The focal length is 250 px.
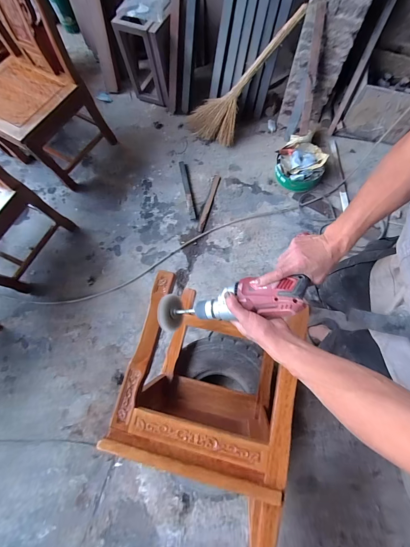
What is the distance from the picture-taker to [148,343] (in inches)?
27.28

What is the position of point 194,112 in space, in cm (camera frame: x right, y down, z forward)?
(-5.8, -97.5, 140.6)

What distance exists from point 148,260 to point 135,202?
35.0 centimetres

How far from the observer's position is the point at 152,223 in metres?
1.386

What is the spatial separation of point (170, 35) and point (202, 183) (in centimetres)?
80.9

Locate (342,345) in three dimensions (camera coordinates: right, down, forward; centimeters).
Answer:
(38.1, 18.5, 70.0)

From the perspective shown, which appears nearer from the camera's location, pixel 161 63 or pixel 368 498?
pixel 368 498

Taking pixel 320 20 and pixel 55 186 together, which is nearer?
pixel 320 20

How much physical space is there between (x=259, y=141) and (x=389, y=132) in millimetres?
694

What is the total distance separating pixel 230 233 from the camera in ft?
4.364

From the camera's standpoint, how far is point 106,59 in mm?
1410

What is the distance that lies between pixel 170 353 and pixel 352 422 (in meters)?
0.788

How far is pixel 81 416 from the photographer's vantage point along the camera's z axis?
1.223m

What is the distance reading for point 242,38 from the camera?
1157mm

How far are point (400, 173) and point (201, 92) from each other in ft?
5.594

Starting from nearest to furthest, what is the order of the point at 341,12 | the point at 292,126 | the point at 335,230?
the point at 335,230 → the point at 341,12 → the point at 292,126

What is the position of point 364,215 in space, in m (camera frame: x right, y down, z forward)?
(0.278, -0.104, 0.407)

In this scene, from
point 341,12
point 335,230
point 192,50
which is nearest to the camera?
point 335,230

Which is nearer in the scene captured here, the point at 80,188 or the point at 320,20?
the point at 320,20

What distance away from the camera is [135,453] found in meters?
0.644

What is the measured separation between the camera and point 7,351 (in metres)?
1.269

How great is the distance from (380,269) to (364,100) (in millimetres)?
1146

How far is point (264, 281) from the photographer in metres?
0.485
